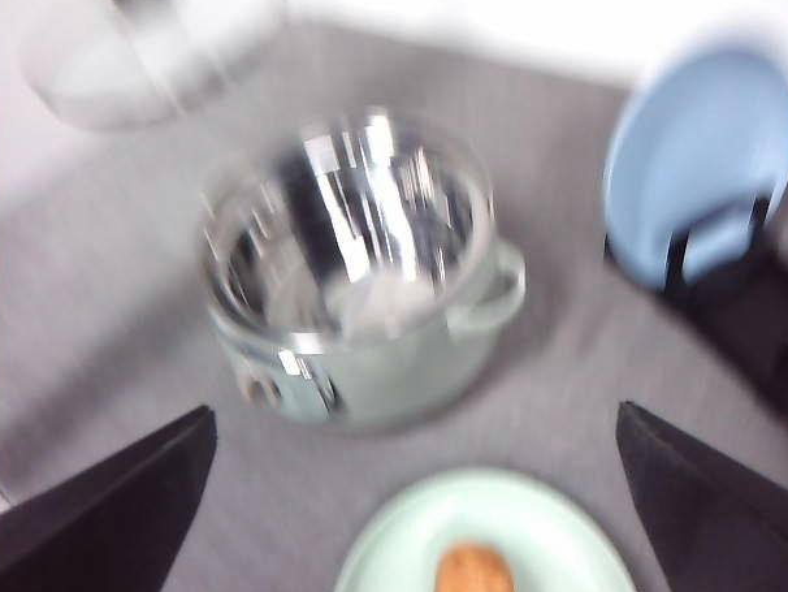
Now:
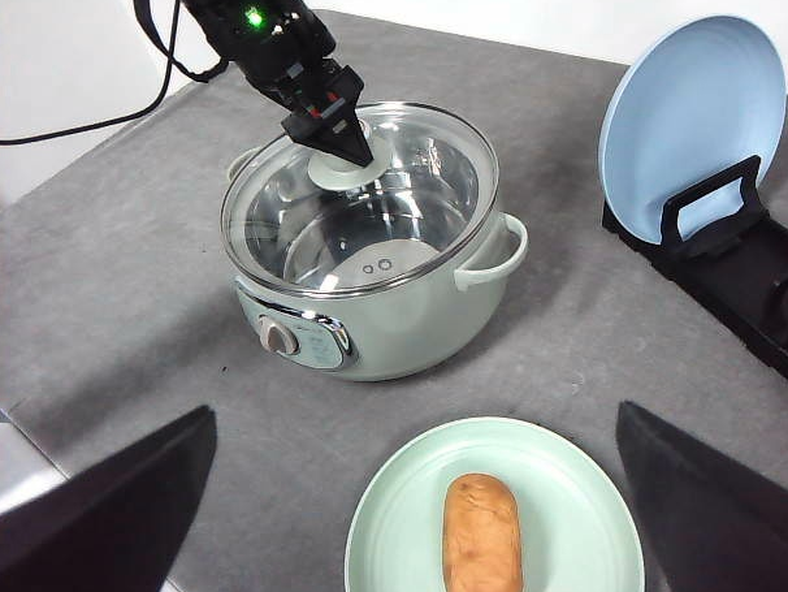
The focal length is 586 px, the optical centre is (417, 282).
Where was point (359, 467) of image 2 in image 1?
[345, 526]
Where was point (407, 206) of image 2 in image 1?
[400, 239]
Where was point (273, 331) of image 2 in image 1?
[255, 384]
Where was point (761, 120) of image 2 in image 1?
[773, 153]
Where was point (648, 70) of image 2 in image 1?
[656, 103]
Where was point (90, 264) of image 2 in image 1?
[63, 290]
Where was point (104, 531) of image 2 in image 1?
on the gripper
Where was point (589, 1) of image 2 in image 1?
[590, 16]
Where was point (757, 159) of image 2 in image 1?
[769, 195]
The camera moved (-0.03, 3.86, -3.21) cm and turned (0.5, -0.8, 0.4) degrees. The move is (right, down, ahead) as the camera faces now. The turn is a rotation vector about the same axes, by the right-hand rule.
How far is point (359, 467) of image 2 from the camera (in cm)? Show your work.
Match in image 1: (345, 526)
Lens distortion: small
Corrected for the turn = (345, 526) rotated by (-0.5, 0.8, -0.4) degrees = (355, 532)
Disparity in y = 532 - 467 = 65 px
Pixels from centre = 532 - 282 = 250 px
Depth = (focal length * move down - pixels from centre * move ahead) / disparity = (586 * 3.86 - 250 * (-3.21)) / 65 = (2261.96 - (-802.5)) / 65 = 3064.46 / 65 = 47.1 cm
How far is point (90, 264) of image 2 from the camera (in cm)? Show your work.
Match in image 1: (63, 290)
Lens distortion: small
Corrected for the turn = (63, 290) rotated by (-0.5, 0.8, -0.4) degrees = (74, 297)
Disparity in y = 297 - 264 = 33 px
Pixels from centre = 297 - 282 = 15 px
Depth = (focal length * move down - pixels from centre * move ahead) / disparity = (586 * 3.86 - 15 * (-3.21)) / 33 = (2261.96 - (-48.15)) / 33 = 2310.11 / 33 = 70.0 cm
